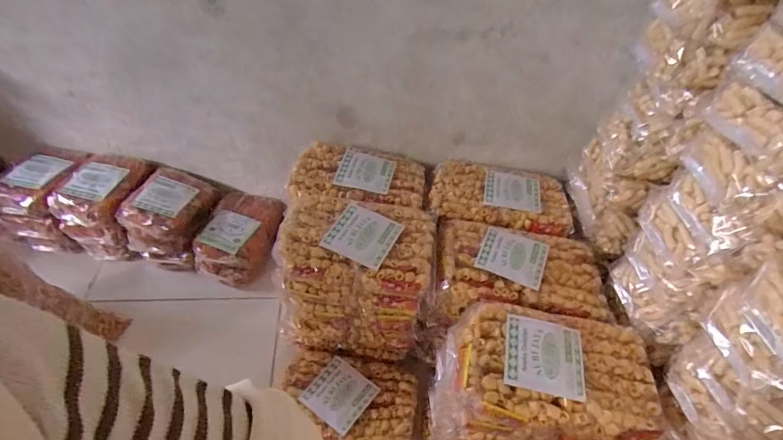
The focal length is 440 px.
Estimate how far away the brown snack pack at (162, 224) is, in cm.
98.0
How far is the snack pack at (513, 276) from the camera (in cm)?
72.4
